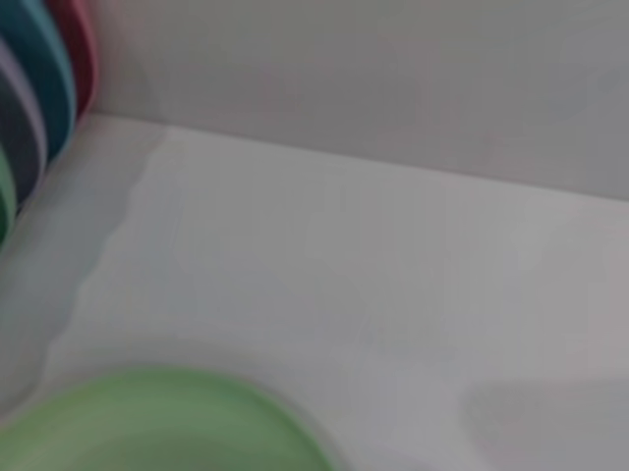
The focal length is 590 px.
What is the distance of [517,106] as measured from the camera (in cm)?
36.2

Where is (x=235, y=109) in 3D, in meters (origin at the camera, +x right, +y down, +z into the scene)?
(-0.060, -0.089, 0.415)

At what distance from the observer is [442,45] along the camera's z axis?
0.341m

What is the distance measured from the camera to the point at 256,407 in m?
0.306

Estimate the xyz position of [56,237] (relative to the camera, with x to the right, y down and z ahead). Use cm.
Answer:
(-16.7, 0.1, 37.9)

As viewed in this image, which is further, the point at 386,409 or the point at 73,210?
the point at 73,210

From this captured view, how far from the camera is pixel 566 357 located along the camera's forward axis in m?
0.325

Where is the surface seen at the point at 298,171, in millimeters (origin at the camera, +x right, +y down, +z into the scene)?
(-16, -46, 412)

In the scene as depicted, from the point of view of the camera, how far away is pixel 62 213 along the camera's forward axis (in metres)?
0.391

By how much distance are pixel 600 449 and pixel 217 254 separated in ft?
0.767

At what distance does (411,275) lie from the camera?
358 mm

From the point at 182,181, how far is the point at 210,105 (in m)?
0.058

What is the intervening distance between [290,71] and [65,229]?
0.176m

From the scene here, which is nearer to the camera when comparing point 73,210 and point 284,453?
point 284,453

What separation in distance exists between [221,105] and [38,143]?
0.129 meters

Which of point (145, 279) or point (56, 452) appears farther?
point (145, 279)

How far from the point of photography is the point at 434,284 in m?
0.354

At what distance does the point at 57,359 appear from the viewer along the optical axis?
32.8cm

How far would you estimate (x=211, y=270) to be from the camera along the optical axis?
362 mm

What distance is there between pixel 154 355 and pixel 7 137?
13.8 cm

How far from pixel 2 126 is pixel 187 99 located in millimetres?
137
